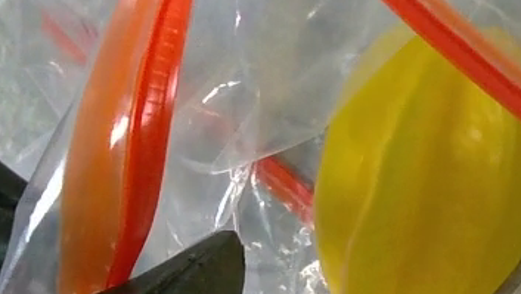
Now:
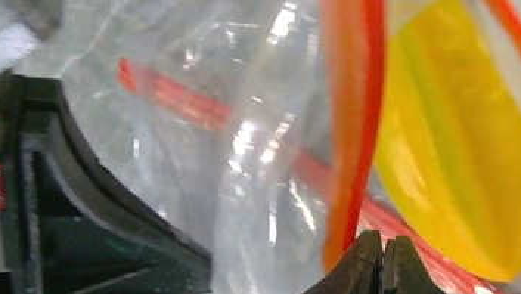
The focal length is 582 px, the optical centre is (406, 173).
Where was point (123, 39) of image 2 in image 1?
out of view
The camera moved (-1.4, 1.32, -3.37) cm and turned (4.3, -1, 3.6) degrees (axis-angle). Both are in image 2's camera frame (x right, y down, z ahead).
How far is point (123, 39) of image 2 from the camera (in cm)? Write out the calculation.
Same point in image 1: out of view, so can't triangulate
Depth by eye ≈ 33.7 cm
